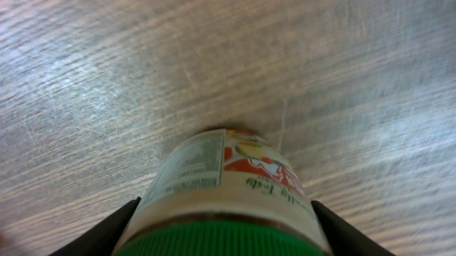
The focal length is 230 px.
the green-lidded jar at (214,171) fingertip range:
1.1 inches
